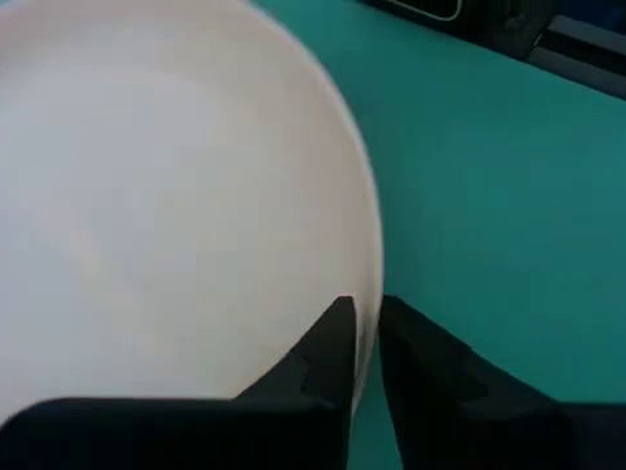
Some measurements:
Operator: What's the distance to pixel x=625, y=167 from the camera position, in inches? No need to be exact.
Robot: 4 in
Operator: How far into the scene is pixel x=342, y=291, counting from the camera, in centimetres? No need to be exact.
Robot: 12 cm
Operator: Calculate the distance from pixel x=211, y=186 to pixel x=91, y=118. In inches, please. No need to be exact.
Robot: 2 in
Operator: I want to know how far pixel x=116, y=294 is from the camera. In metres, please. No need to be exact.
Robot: 0.14 m
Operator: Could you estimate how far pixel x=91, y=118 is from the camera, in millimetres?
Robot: 148 mm
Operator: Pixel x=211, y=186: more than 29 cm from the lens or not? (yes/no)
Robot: No
